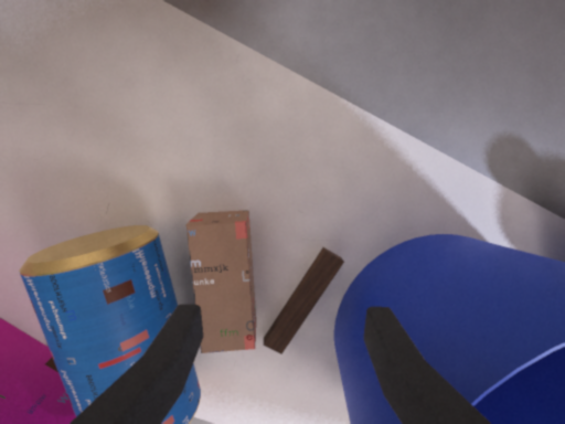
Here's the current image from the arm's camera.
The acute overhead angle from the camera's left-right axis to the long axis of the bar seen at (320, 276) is 59 deg.
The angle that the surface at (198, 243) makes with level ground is 0 deg.
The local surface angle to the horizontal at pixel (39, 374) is 90 deg.
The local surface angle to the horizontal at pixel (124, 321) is 35 deg.
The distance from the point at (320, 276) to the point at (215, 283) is 7.3cm.
